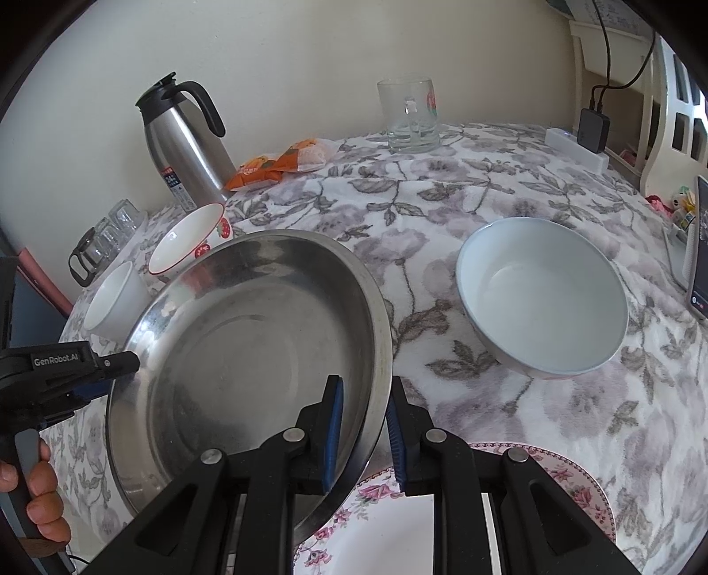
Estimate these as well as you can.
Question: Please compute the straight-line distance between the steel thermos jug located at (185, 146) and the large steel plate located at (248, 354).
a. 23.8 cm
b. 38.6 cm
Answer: b

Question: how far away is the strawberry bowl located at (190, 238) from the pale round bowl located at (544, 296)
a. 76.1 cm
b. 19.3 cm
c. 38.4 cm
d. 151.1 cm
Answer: c

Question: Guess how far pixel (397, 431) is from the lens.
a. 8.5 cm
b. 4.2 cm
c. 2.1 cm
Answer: a

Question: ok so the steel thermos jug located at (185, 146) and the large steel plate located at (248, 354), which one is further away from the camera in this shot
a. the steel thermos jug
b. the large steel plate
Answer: a

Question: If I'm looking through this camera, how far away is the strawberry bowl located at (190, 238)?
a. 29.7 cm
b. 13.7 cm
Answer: a

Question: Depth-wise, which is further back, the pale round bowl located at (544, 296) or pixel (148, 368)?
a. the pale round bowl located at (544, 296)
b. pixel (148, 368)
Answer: b

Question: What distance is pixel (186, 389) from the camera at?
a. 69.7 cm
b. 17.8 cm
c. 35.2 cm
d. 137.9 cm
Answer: b

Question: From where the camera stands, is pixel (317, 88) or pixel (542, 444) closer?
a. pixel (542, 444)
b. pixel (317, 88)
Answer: a

